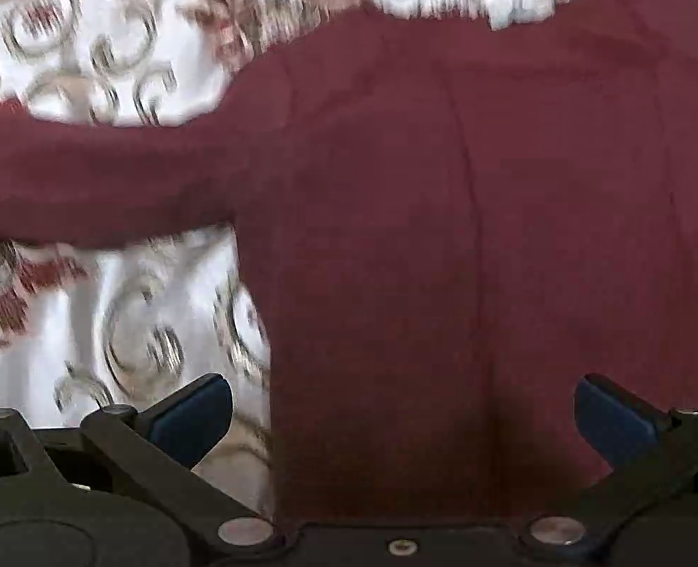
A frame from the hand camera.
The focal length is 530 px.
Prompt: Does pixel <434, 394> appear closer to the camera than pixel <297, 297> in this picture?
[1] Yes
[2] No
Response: [1] Yes

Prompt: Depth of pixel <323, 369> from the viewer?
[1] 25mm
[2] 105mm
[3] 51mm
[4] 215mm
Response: [4] 215mm

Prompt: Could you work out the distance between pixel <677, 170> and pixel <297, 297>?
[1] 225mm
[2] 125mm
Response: [1] 225mm

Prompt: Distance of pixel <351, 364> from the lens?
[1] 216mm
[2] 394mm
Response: [1] 216mm

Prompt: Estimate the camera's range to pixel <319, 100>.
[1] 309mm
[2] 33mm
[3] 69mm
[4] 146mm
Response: [1] 309mm

